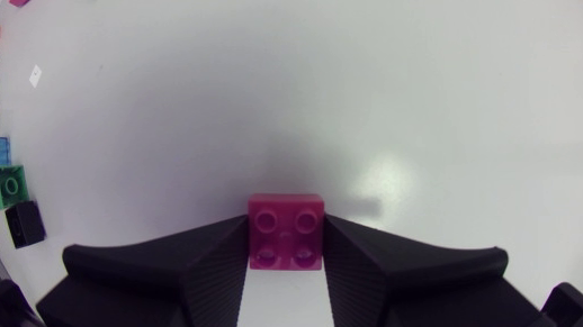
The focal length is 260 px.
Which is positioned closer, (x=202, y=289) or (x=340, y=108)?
(x=202, y=289)

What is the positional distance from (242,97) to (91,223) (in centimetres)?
12.4

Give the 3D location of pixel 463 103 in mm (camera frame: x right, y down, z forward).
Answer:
(99, -33, 121)

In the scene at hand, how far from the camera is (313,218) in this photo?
0.096 metres

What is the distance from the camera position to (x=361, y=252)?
5.7 cm

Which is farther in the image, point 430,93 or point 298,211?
point 430,93

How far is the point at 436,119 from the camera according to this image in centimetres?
12.1

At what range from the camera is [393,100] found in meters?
0.120

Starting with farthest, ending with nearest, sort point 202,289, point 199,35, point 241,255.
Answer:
point 199,35, point 241,255, point 202,289

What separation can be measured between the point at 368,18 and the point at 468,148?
0.305 ft

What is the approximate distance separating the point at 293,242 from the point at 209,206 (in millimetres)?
49

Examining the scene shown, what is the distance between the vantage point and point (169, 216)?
0.401ft

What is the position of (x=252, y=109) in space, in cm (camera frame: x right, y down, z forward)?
(-1.9, -2.6, 12.0)

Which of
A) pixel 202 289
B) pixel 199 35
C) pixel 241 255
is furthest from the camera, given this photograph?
pixel 199 35

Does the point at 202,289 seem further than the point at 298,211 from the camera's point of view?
No

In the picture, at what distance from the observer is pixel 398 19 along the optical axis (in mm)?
118

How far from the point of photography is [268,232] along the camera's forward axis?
0.308 feet

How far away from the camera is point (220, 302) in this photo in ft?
0.204

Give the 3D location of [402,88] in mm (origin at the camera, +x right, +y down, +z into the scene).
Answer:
(58, -39, 120)

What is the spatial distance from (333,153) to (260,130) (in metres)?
0.036

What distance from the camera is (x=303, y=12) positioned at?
0.387ft

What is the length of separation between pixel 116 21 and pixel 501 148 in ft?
0.849

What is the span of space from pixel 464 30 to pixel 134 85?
202 millimetres
